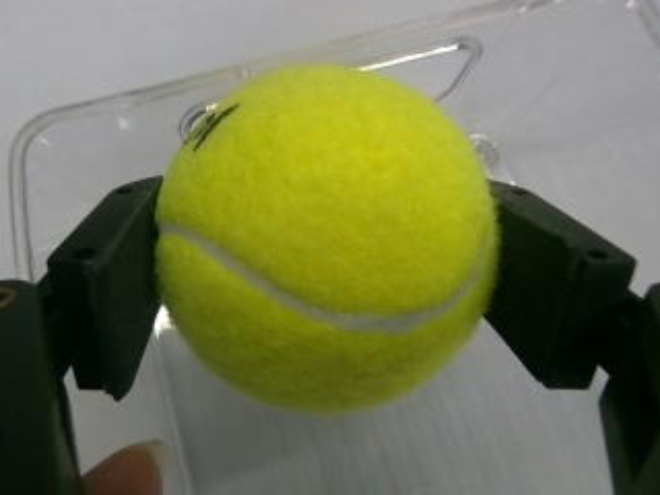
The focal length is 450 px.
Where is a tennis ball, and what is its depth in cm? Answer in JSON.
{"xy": [326, 244], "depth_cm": 7.3}
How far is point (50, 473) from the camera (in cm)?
4.7
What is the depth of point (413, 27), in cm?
19.6
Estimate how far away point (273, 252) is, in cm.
7.5
